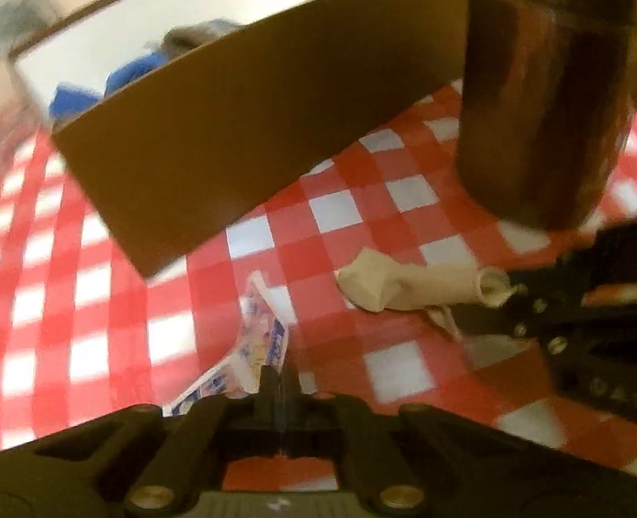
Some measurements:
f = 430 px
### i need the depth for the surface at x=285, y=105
23.4 centimeters

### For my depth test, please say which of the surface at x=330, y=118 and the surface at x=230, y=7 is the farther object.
the surface at x=230, y=7

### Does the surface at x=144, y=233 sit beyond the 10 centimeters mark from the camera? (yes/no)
yes

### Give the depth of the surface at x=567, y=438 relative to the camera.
16.6 centimeters

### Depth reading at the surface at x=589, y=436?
16.4 centimeters

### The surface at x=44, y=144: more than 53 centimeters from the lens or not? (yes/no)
no

